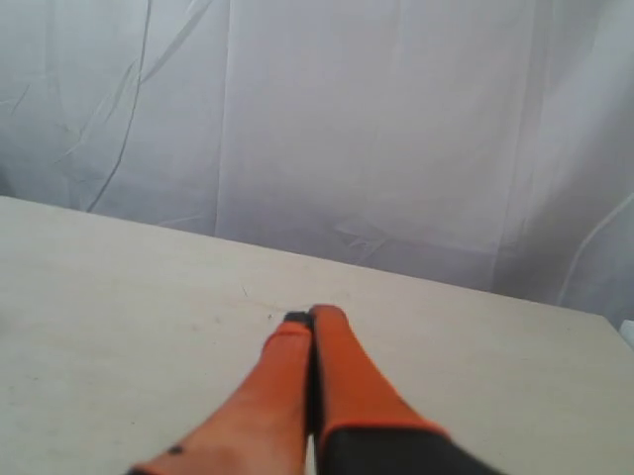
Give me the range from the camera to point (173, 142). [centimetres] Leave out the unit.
83.8
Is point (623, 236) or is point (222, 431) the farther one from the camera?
point (623, 236)
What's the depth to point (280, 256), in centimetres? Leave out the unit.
70.7
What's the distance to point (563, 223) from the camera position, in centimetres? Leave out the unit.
77.4
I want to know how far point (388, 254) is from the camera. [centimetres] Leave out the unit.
82.9
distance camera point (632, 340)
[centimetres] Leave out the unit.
66.3
